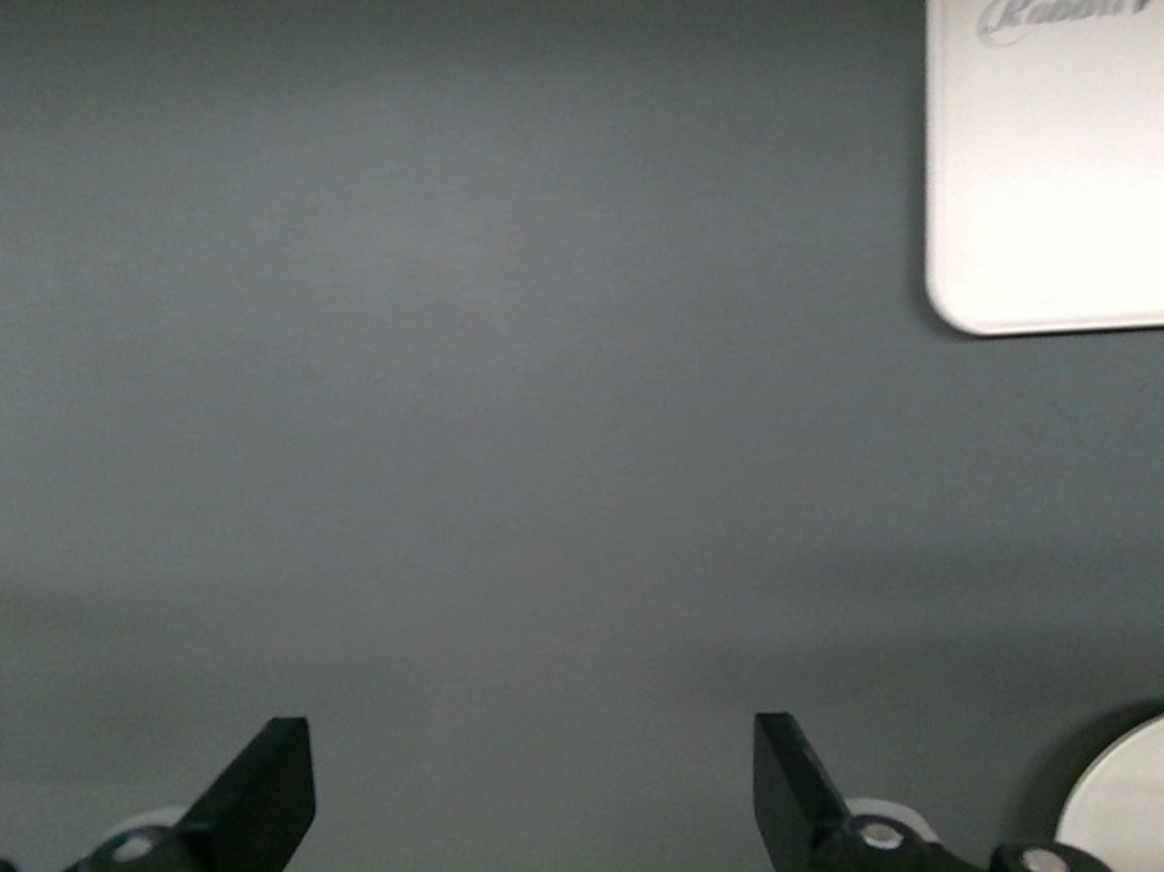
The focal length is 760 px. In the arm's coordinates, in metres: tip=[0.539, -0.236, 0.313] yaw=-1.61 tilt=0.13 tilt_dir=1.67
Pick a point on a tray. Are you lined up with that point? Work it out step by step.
Tray: pixel (1067, 176)
Where the gripper would land: (635, 521)
Offset right in the picture ~ 0.245 m
Offset up in the picture ~ 0.197 m
Picture right, in the arm's axes = (cos(yaw), sin(yaw)) = (cos(-1.61), sin(-1.61)) = (-0.039, -0.999)
Picture up, in the arm's axes = (-sin(yaw), cos(yaw)) = (0.999, -0.039)
Move = offset right * picture right + offset up * picture up = 0.245 * (-0.039, -0.999) + 0.197 * (0.999, -0.039) = (0.187, -0.252) m
Target = tip + move = (0.539, -0.236) + (0.187, -0.252) = (0.726, -0.488) m
Distance to move = sqrt(0.187**2 + (-0.252)**2) = 0.314 m
Lined up (within 0.02 m)? 0.314 >= 0.02, so no
